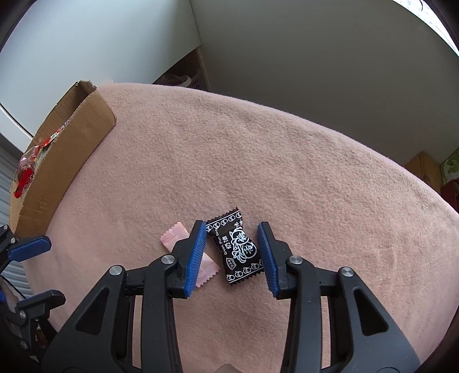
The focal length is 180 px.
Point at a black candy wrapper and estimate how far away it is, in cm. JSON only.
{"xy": [236, 248], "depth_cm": 11.1}
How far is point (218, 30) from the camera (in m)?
0.437
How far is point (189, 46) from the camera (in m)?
0.485
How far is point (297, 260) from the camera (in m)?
0.075
